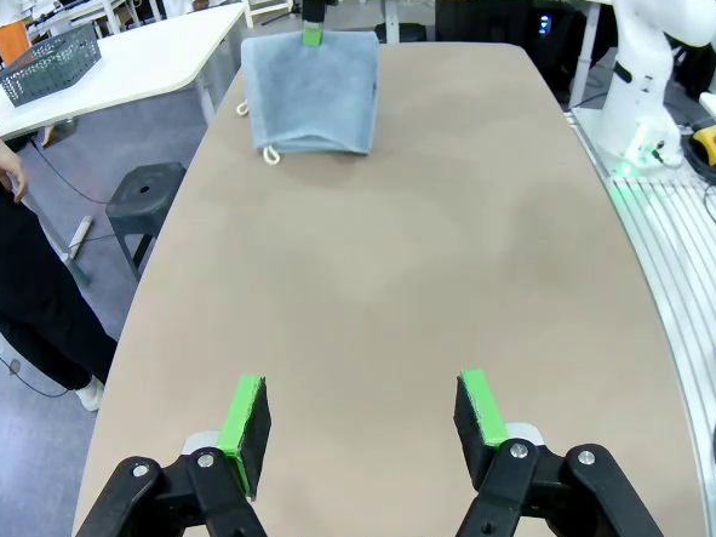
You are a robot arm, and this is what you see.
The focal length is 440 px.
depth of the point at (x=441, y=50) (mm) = 807
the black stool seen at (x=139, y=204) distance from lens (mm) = 1328
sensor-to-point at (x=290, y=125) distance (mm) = 584
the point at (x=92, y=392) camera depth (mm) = 1294
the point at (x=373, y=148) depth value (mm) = 608
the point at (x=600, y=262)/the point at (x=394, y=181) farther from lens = point at (x=394, y=181)
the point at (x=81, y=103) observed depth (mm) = 896
